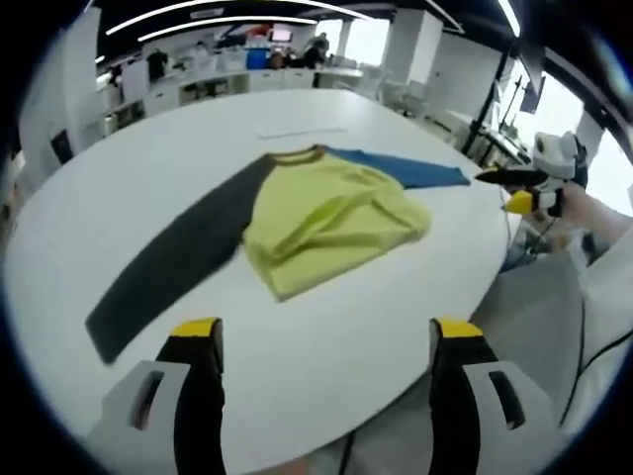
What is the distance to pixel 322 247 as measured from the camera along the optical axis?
0.28m

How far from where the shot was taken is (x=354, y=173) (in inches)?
15.99

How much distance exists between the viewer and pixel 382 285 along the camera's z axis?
0.26m

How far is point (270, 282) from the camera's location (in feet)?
0.77

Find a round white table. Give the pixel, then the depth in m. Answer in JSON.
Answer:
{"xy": [396, 336], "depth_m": 0.211}

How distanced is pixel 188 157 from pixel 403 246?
1.605 ft

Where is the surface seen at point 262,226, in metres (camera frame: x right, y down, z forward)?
(-0.088, -0.009, 0.288)

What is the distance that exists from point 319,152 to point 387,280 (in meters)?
0.32

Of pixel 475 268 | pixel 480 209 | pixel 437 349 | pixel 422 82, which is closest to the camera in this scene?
pixel 437 349

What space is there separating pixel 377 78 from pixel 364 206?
251.9 cm

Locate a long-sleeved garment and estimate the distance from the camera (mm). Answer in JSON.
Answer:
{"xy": [326, 212], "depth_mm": 301}

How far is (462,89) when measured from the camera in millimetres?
3008

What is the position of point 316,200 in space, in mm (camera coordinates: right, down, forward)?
(-15, -52, 343)

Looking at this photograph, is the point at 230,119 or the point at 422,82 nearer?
the point at 230,119

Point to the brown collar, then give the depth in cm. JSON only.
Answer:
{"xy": [297, 155], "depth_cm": 43.1}

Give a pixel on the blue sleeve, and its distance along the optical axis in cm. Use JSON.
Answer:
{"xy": [406, 168], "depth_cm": 47.6}

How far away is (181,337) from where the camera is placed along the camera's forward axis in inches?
2.93

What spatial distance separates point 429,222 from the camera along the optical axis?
1.157ft

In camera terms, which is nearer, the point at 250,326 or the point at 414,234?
the point at 250,326

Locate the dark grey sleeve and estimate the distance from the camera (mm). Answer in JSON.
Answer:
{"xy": [173, 272], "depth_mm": 216}

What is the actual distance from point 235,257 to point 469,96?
16.795 ft

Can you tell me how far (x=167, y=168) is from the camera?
36.0 cm

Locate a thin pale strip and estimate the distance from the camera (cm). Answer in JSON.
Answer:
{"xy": [302, 131], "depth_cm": 54.0}
